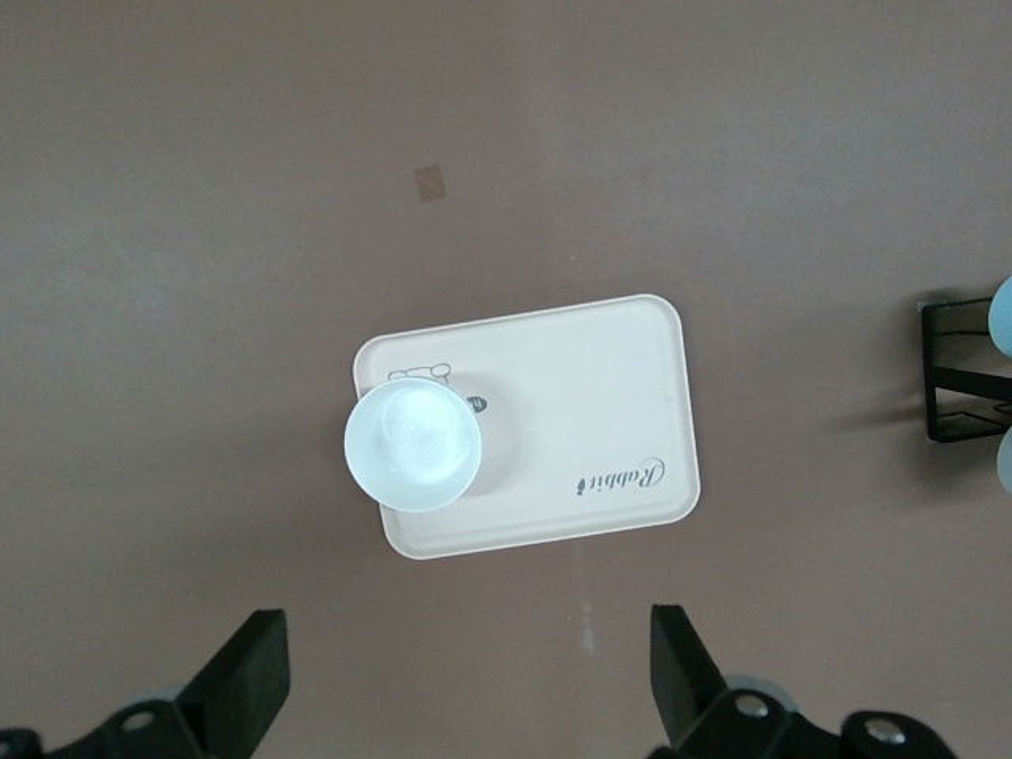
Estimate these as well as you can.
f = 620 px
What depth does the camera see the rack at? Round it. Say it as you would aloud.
Fifty-four centimetres.
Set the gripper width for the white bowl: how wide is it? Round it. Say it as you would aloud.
Twelve centimetres.
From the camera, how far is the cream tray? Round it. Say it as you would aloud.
Fifty-eight centimetres.
